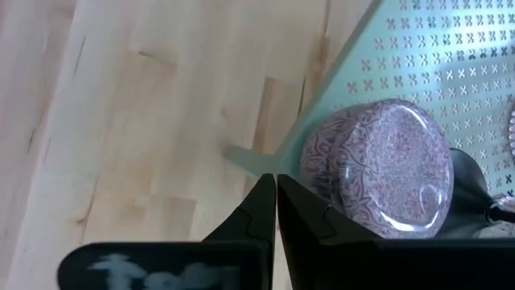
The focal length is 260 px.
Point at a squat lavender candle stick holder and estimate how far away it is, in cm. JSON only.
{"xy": [376, 167], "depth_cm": 9.7}
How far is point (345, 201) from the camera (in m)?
0.10
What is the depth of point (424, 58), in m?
0.16
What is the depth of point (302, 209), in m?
0.08
